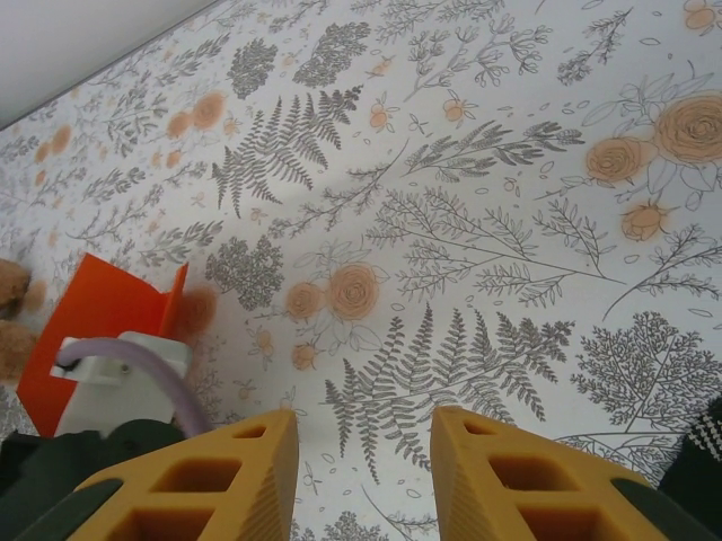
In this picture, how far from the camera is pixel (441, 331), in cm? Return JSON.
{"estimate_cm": 26.9}
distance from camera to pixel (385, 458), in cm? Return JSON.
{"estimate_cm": 26.7}
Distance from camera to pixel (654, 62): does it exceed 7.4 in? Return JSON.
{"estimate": true}
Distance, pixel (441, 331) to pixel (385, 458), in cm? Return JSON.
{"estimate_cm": 8.3}
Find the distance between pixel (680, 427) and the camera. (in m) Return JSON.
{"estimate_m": 0.204}
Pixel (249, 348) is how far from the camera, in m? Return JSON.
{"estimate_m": 0.336}
